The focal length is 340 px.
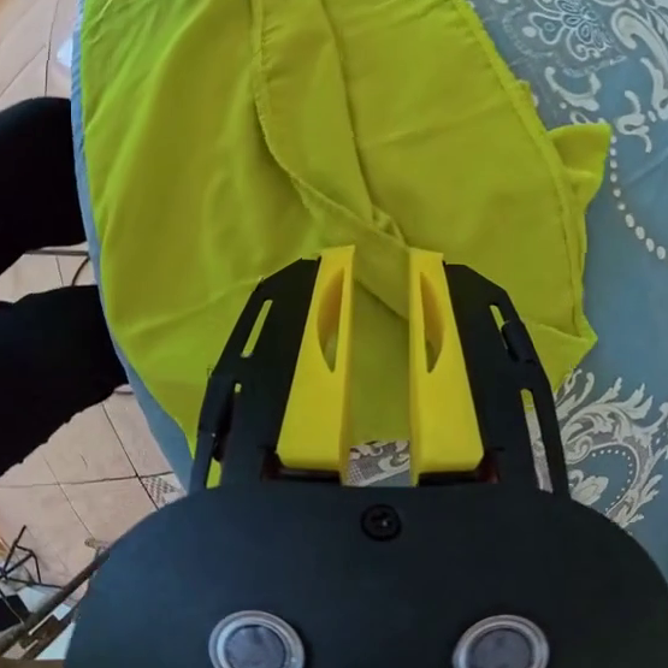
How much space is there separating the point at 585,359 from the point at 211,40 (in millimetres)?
372

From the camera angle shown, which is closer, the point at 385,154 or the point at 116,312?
the point at 385,154

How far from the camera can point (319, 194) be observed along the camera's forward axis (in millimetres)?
183

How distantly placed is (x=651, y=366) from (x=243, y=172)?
0.333 meters

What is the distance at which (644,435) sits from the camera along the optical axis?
19.6 cm

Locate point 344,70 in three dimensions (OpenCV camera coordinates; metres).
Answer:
(0.002, -0.177, 0.183)

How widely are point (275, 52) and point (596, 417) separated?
361 mm

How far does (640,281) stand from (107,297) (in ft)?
1.308

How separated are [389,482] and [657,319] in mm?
238

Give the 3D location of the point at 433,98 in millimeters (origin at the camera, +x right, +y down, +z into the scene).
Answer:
(61, -148, 172)

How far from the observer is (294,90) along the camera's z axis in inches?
7.43

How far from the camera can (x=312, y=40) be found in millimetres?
180

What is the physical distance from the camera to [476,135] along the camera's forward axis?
0.542 feet

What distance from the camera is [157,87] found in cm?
19.8

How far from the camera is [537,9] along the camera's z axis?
0.152 m

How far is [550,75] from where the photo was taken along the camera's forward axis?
6.49 inches

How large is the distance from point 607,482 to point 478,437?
26.0 centimetres

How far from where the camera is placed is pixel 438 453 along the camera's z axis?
65 millimetres

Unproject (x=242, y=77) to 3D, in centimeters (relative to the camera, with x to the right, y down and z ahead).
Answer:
(-7.3, -17.7, 19.1)
